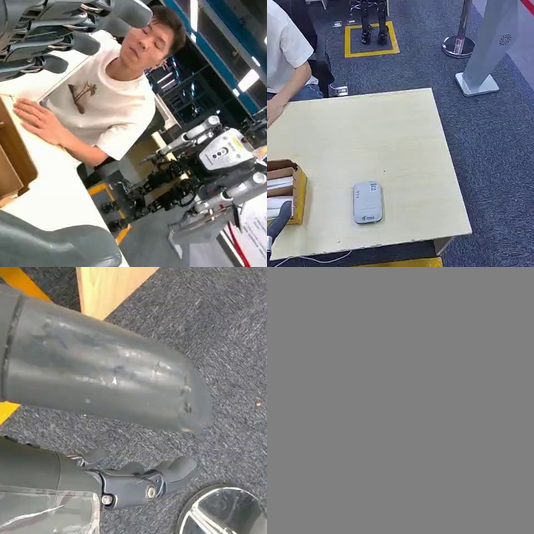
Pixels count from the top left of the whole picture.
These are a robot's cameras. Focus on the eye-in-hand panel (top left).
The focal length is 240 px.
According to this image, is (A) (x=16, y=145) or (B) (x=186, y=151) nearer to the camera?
(A) (x=16, y=145)

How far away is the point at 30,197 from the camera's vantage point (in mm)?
492

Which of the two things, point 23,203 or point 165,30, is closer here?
point 23,203

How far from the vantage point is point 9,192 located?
342 millimetres

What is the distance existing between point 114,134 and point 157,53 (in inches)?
12.48

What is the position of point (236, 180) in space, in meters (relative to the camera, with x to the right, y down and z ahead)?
(0.786, 0.370, 2.006)

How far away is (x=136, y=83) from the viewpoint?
2.951 ft

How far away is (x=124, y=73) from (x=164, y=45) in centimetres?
16.8

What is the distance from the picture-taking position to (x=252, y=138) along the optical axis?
6.425ft

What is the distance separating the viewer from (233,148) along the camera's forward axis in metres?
1.937

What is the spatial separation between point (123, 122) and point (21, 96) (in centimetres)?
38.4

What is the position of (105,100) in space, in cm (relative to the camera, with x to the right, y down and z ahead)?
(-10.7, -12.5, 91.2)

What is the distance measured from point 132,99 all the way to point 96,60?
204mm

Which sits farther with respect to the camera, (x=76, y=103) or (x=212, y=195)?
(x=212, y=195)

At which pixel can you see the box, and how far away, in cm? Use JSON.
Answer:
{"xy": [10, 144], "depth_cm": 36.1}

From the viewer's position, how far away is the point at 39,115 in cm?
64.3

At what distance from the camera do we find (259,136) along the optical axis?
76.58 inches

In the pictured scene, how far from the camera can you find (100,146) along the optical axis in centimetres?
89.4
